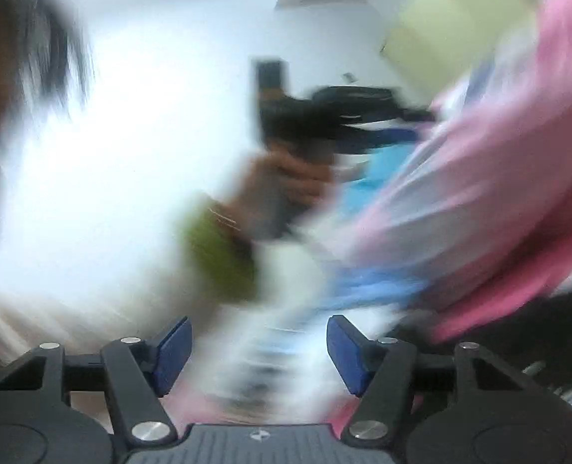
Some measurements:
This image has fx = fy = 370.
**Is the spot at pixel (513, 52) or the spot at pixel (153, 226) the nearer one? Tell me briefly.**
The spot at pixel (513, 52), it seems.

**Is the spot at pixel (352, 76) or the spot at pixel (514, 196) the nearer one? Tell me briefly.**
The spot at pixel (514, 196), it seems.

**Is the spot at pixel (58, 357) or the spot at pixel (192, 132) the nearer one? Tell me briefly.**
The spot at pixel (58, 357), it seems.

